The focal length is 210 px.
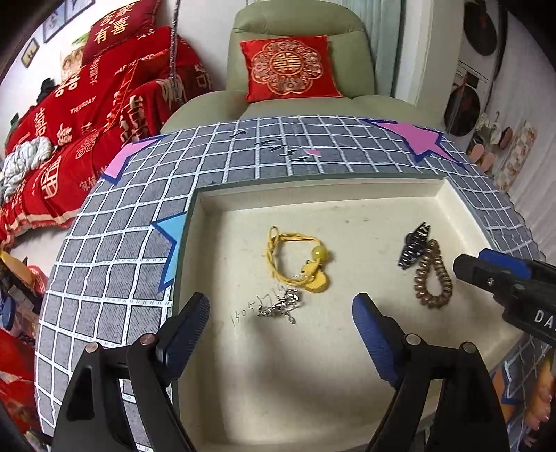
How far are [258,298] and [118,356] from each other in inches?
4.19

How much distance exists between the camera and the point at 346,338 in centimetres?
13.3

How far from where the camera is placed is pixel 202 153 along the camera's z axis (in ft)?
0.938

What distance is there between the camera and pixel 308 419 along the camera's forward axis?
0.099 m

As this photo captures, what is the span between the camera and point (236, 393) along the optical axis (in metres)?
0.110

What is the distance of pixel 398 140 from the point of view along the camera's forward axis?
1.037 ft

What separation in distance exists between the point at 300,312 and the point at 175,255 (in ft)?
0.398

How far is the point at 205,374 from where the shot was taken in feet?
0.380

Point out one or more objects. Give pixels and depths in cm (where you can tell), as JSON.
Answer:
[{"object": "silver chain", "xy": [281, 306]}, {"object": "tray", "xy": [313, 400], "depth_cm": 10.8}, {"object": "yellow cord bracelet", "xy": [295, 257]}]

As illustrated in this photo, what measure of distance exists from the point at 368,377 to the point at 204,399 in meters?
0.110

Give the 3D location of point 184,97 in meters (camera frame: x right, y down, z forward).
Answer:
(-0.476, -0.692, 0.815)

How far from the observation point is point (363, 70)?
0.792 meters

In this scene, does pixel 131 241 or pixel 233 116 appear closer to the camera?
pixel 131 241

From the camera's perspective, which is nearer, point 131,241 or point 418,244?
point 418,244

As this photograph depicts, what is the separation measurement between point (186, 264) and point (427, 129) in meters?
0.545

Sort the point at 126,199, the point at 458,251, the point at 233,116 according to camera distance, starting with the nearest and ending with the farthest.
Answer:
the point at 458,251
the point at 126,199
the point at 233,116

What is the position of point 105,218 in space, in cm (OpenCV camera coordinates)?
(-23.1, -2.6, 21.3)

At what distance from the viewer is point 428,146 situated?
0.318 meters
